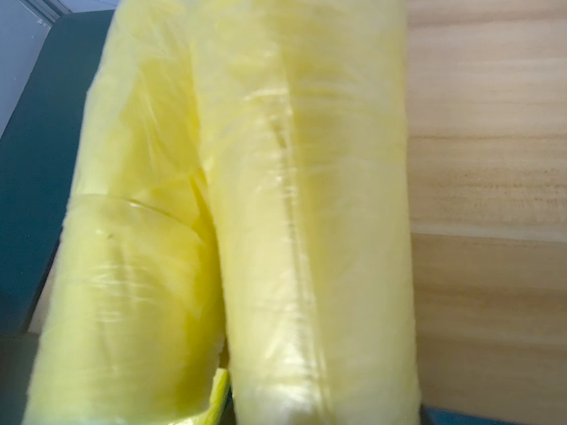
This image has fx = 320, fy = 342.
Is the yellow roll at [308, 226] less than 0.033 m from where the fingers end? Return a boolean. false
